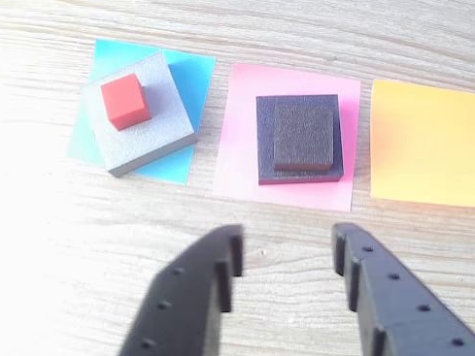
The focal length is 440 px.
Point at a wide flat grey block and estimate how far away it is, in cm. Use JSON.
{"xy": [159, 136], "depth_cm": 31.7}
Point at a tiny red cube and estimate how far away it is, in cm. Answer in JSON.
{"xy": [126, 101], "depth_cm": 30.6}
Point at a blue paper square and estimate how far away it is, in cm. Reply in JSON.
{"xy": [191, 79], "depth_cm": 36.1}
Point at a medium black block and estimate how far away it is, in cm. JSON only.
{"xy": [267, 142], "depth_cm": 31.9}
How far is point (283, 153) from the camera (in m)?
0.307
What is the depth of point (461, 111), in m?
0.355
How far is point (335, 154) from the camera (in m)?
0.322
